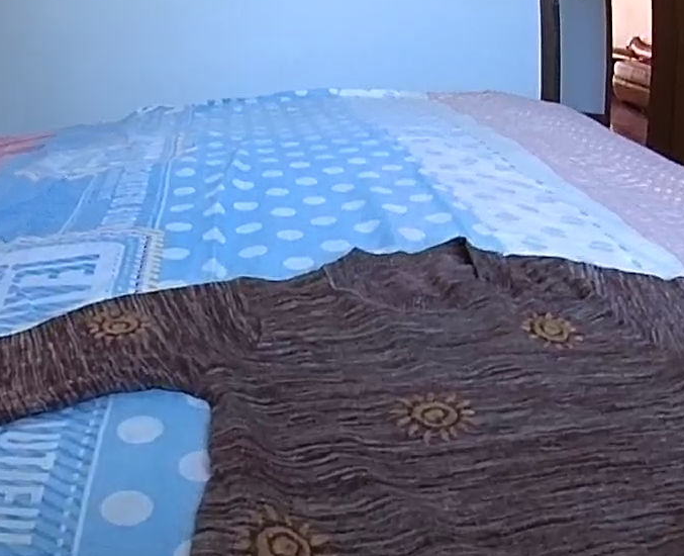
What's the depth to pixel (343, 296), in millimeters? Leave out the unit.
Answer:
547
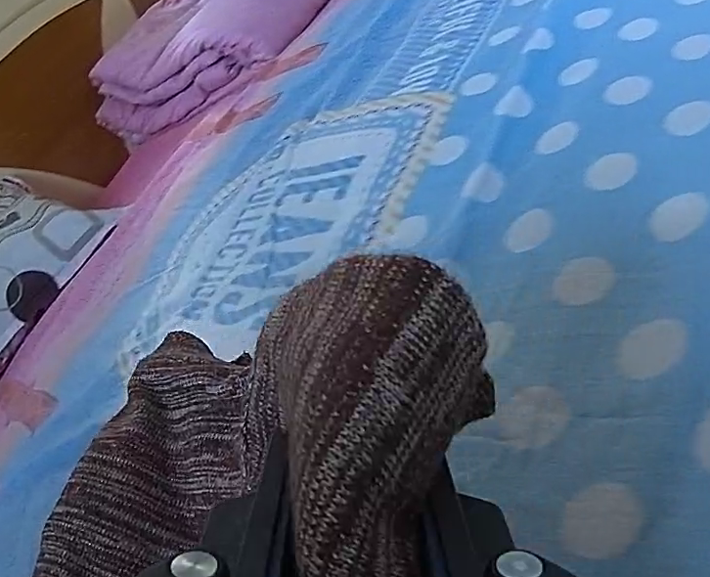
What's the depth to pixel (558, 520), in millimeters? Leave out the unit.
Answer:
200
